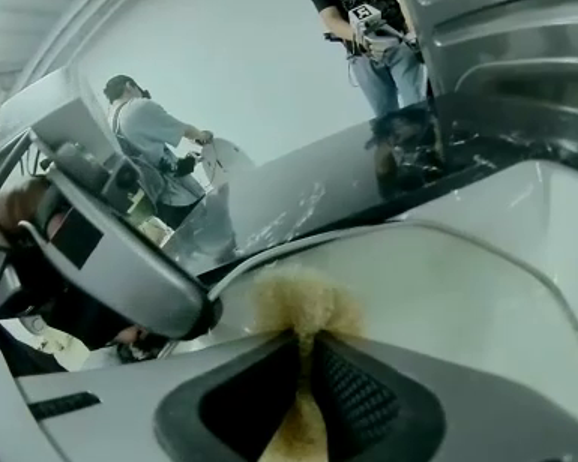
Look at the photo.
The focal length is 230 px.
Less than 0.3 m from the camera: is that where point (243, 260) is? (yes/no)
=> yes
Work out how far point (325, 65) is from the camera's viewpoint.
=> roughly 1.56 m
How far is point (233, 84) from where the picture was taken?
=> roughly 1.72 m
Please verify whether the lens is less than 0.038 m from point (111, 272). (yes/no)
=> no
